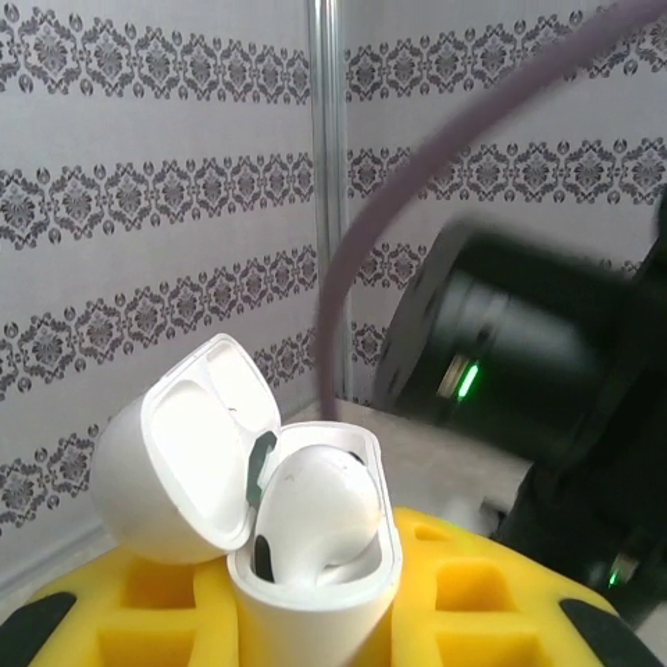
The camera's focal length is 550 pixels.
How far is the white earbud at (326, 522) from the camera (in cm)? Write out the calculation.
Real size: about 1.4 cm
Edge pixels: (262, 501), (373, 538)
Size in pixels = sqrt((373 - 262)^2 + (538 - 501)^2) = 117 px
Depth = focal length * real size / size in pixels = 550 * 1.4 / 117 = 6.6 cm
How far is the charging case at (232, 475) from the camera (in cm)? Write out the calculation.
Real size: about 3.7 cm
Edge pixels: (145, 392), (381, 618)
Size in pixels = sqrt((381 - 145)^2 + (618 - 392)^2) = 327 px
Depth = focal length * real size / size in pixels = 550 * 3.7 / 327 = 6.2 cm
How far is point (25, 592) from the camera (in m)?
0.51
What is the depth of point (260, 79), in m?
0.70
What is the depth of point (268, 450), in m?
0.09
